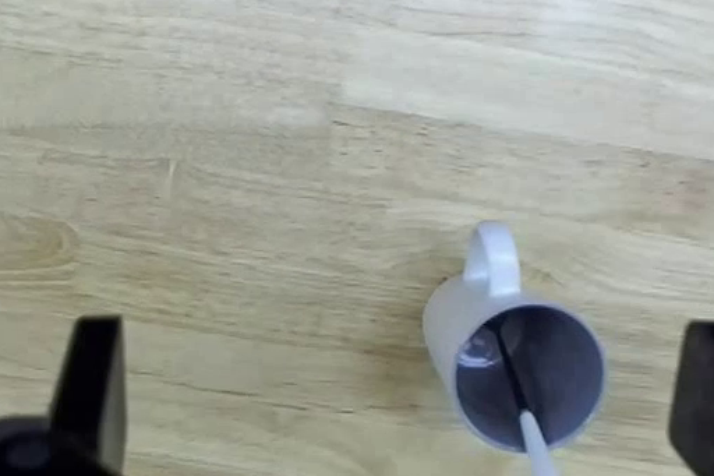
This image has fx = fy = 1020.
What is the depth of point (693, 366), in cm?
15.5
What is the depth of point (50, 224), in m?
0.67
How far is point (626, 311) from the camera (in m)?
0.67
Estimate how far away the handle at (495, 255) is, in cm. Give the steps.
Physical span: about 4.2 cm
Opposite edges: (489, 295), (500, 224)
Span in the image = sqrt((500 - 489)^2 + (295 - 224)^2) = 72 px
Distance = focal length * physical span / span in the image = 1020 * 4.2 / 72 = 59.5 cm
